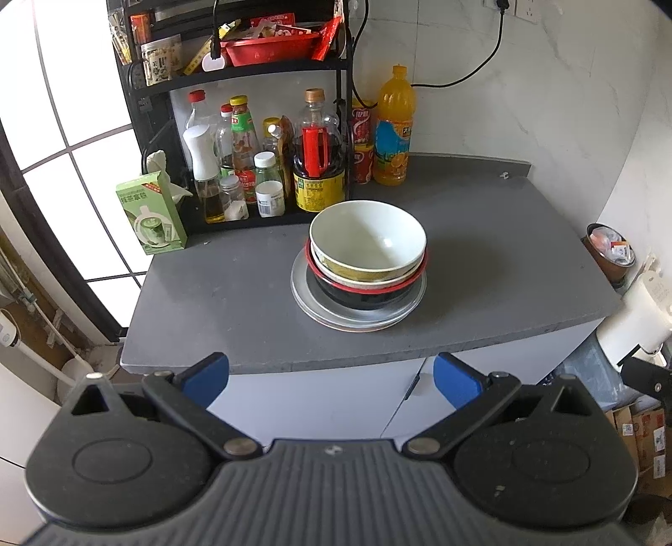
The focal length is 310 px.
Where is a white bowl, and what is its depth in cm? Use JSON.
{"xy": [367, 241], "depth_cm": 47.1}
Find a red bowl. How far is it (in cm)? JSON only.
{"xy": [318, 274], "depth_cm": 40.3}
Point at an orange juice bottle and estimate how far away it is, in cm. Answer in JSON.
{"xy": [395, 99], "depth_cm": 56.7}
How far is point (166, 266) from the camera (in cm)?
55.9
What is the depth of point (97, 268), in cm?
94.6
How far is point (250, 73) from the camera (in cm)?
42.0
